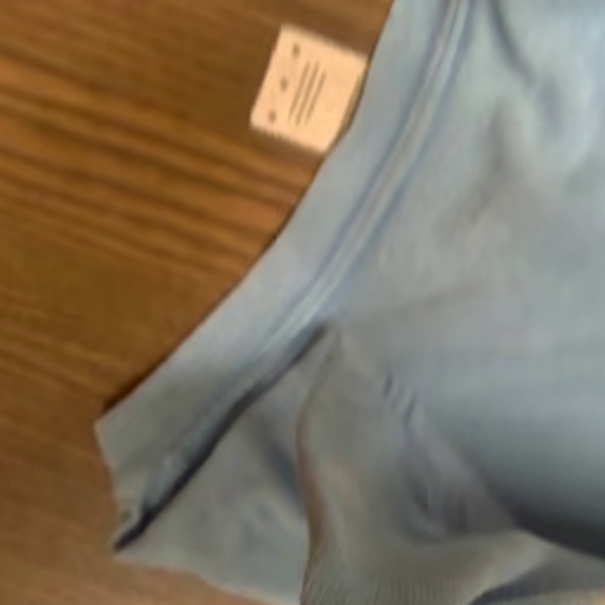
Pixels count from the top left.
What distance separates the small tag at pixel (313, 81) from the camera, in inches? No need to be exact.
I'd estimate 8 inches.
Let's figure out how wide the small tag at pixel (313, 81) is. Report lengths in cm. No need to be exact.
My estimate is 2 centimeters.
